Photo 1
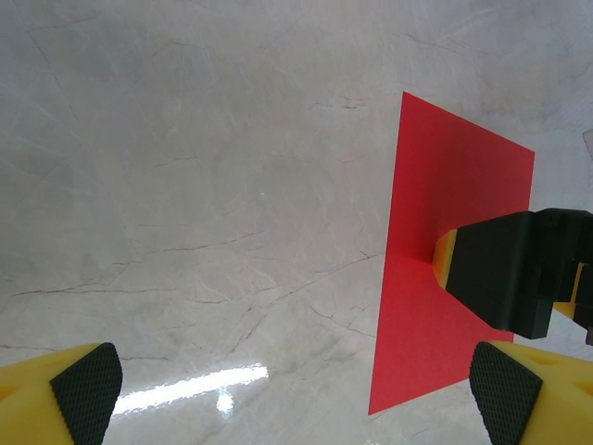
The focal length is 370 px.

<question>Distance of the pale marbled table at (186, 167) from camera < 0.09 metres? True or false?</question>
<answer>False</answer>
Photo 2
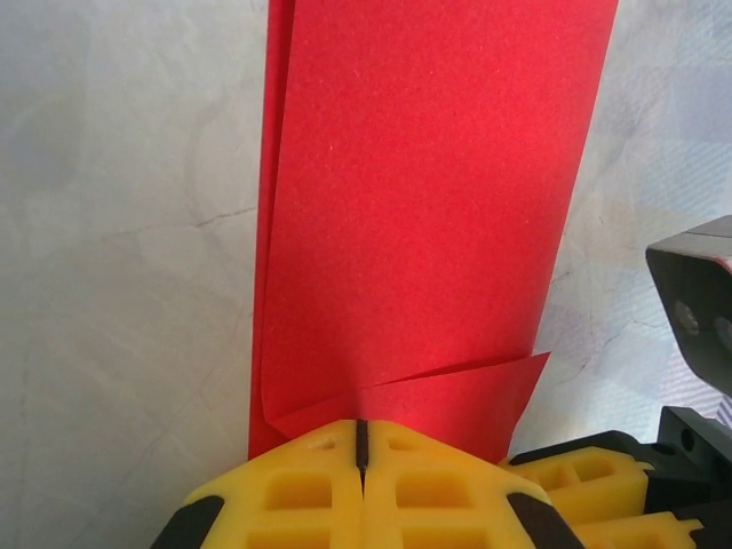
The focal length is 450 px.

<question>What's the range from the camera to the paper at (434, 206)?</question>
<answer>Approx. 0.090 metres</answer>
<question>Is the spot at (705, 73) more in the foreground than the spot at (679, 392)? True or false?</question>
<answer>True</answer>
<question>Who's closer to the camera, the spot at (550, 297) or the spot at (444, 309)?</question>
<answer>The spot at (444, 309)</answer>
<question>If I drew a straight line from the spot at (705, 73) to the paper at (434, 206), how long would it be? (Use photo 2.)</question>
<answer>Approx. 0.161 metres</answer>
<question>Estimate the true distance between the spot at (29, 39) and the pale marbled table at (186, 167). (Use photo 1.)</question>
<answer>Approx. 0.059 metres</answer>
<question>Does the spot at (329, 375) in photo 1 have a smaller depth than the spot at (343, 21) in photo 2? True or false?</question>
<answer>False</answer>
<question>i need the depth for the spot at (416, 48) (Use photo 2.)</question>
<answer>Approx. 0.076 metres</answer>
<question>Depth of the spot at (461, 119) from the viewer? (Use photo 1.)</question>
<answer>Approx. 0.246 metres</answer>
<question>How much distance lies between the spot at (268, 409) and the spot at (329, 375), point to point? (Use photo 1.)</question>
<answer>Approx. 0.039 metres</answer>
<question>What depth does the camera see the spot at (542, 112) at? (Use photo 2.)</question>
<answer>Approx. 0.106 metres</answer>
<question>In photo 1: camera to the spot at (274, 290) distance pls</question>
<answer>Approx. 0.166 metres</answer>
